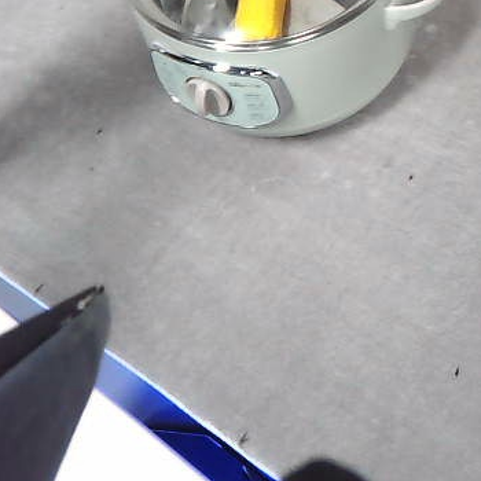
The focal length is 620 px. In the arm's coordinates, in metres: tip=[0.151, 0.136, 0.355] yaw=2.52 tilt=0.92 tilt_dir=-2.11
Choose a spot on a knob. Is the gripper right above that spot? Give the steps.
Knob: pixel (212, 102)
Going straight down, the gripper lands at: (357, 480)
Offset right in the picture ≈ -0.106 m
Offset up in the picture ≈ 0.265 m
Picture right, in the arm's axes = (cos(yaw), sin(yaw)) = (cos(2.52), sin(2.52)) = (-0.813, 0.582)
Picture up, in the arm's axes = (-sin(yaw), cos(yaw)) = (-0.582, -0.813)
Move = offset right × picture right + offset up × picture up = -0.106 × (-0.813, 0.582) + 0.265 × (-0.582, -0.813) = (-0.068, -0.277) m
New position = tip + move = (0.151, 0.136) + (-0.068, -0.277) = (0.083, -0.141) m
Distance to move = √((-0.068)² + (-0.277)²) = 0.285 m
Lined up (within 0.02 m)? 0.285 ≥ 0.02, so no
